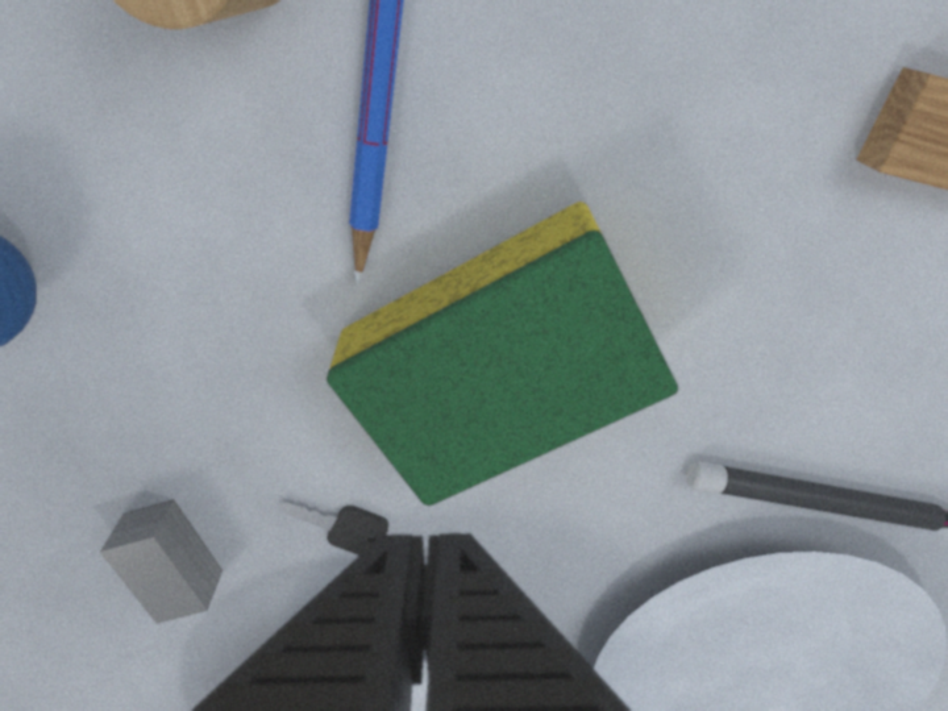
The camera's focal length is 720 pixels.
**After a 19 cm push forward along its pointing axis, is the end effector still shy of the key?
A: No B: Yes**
A

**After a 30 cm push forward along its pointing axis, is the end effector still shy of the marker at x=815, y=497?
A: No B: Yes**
A

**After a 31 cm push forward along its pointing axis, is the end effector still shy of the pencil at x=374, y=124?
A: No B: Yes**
A

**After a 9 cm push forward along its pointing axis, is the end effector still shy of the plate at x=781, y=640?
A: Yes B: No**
A

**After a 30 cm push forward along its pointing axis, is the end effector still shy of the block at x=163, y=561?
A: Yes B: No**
B

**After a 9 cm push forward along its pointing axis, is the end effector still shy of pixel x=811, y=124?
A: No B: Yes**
B

